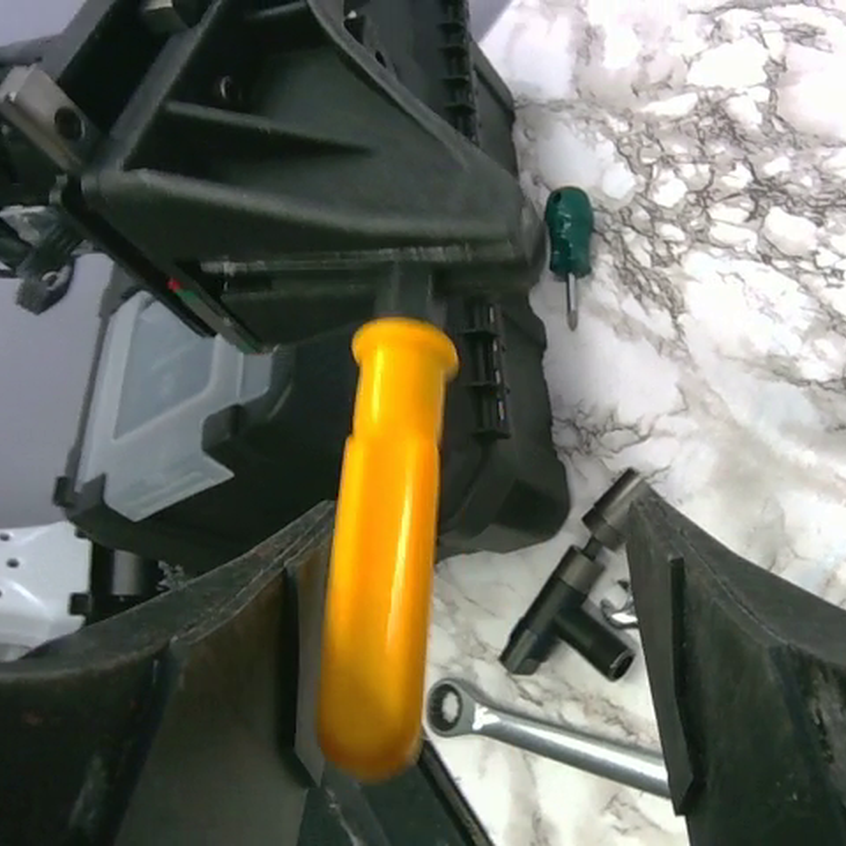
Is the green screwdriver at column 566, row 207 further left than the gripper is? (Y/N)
N
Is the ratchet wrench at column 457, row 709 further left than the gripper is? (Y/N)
Y
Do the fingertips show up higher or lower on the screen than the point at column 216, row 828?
higher
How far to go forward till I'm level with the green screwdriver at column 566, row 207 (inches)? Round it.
13
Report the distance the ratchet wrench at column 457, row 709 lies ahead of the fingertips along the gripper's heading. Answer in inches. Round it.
2
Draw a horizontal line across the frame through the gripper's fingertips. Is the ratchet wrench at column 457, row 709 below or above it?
below
